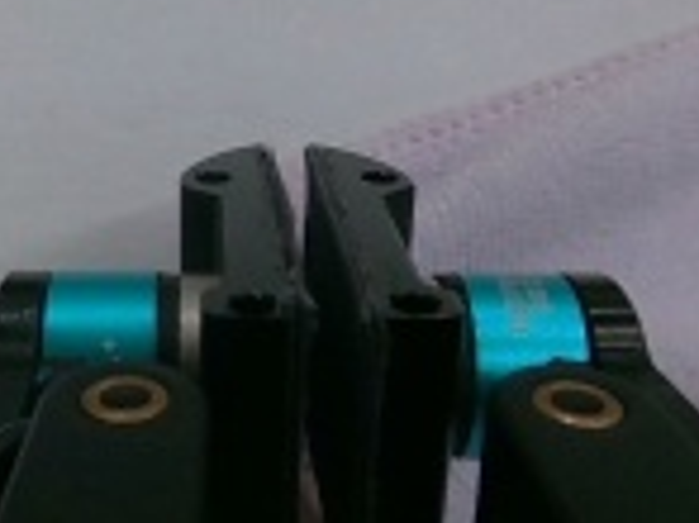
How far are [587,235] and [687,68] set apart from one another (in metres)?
0.037

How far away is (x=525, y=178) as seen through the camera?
12.0 centimetres

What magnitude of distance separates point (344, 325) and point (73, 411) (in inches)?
0.95

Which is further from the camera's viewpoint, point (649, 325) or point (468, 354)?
point (649, 325)

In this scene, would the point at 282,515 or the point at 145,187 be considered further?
the point at 145,187

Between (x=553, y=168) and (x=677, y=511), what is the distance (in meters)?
0.070

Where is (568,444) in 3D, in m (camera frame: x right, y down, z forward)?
(0.014, 0.012, 0.070)

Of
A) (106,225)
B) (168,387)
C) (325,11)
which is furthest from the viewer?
(325,11)

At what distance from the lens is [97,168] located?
11.9 centimetres

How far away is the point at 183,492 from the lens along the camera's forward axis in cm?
6.2

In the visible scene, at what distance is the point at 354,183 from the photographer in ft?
0.306

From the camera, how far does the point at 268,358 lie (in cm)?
7.8

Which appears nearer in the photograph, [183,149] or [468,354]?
[468,354]

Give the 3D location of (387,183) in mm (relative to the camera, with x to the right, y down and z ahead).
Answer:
(3, -7, 94)

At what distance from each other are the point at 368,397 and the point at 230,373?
0.010 meters

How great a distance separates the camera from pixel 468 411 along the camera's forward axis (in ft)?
0.270

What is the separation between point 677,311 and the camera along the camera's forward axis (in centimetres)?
12.7

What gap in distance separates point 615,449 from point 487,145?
0.212ft

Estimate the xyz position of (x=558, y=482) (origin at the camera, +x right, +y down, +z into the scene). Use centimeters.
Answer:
(1.2, 1.3, 6.7)

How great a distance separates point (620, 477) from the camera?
0.068 meters

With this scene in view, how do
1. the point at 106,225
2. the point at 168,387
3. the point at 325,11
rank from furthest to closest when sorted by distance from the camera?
the point at 325,11, the point at 106,225, the point at 168,387

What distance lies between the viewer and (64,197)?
11.7cm
